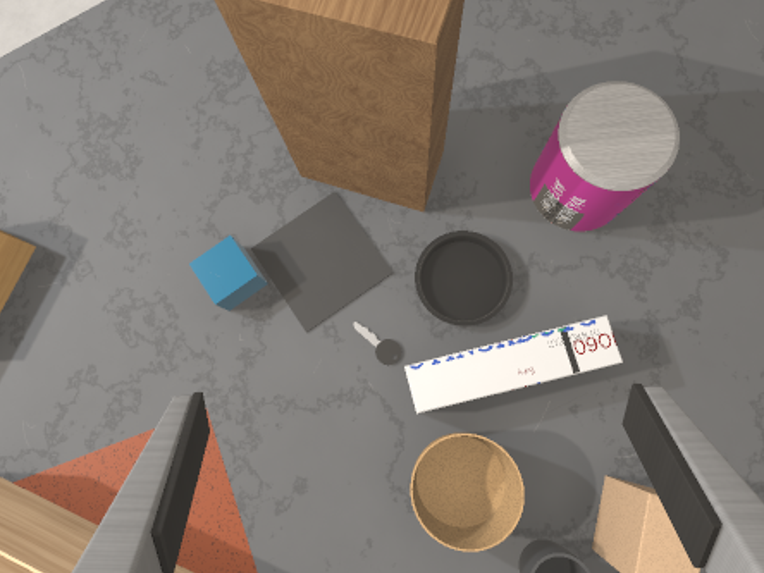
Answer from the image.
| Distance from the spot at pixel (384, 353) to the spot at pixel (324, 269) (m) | 0.082 |
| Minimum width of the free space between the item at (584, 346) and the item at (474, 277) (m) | 0.018 |
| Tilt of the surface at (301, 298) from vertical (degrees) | 90 |
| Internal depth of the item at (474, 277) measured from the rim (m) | 0.011 |
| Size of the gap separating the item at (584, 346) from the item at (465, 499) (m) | 0.018 |
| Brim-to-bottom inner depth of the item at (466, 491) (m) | 0.054 |
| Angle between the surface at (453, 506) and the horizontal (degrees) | 0 |
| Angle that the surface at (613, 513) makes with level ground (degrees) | 90 |
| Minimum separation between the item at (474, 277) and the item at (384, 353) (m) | 0.035 |
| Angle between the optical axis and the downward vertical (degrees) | 10 |
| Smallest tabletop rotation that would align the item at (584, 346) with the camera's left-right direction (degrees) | 14 |
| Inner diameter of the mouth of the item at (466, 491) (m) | 0.070 |
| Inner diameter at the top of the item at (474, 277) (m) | 0.068 |
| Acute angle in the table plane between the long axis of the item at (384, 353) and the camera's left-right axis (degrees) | 32 |
